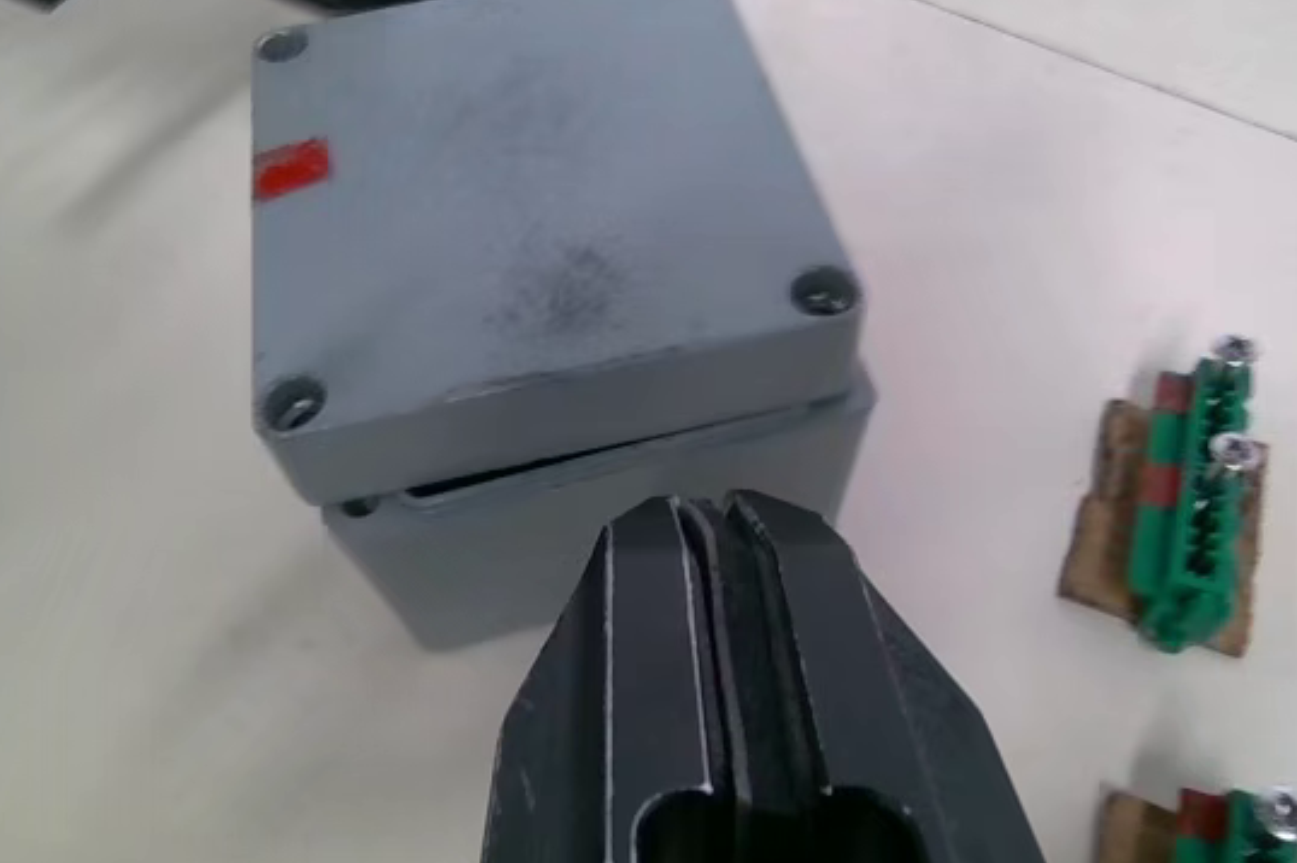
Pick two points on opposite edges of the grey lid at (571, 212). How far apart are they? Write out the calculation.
Actual size ≈ 6.7 cm
Opposite edges: (257, 277), (802, 165)
Size in the image = √((802 − 257)² + (277 − 165)²) = 556 px
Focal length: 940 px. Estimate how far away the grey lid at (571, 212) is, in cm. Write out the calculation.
Depth = focal length × actual size / size in the image = 940 × 6.7 / 556 = 11.3 cm
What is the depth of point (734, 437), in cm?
11.4
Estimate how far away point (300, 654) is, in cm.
15.3
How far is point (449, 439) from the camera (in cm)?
10.4
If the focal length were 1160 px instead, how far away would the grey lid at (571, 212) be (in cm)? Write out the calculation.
Depth = focal length × actual size / size in the image = 1160 × 6.7 / 556 = 14.0 cm
